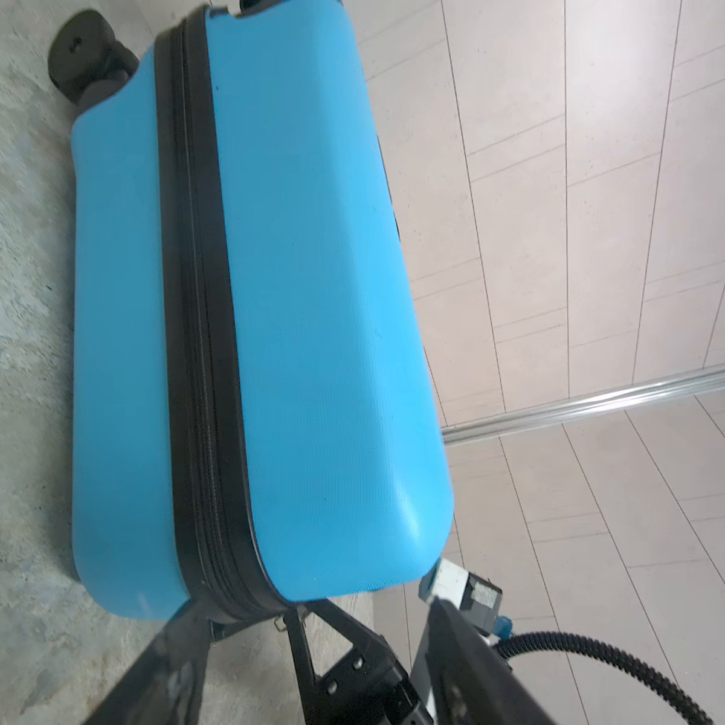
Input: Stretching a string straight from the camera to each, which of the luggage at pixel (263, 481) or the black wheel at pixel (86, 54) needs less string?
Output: the luggage
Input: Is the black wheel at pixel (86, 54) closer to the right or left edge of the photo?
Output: left
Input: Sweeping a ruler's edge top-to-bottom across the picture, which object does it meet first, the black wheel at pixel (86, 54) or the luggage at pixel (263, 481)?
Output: the black wheel
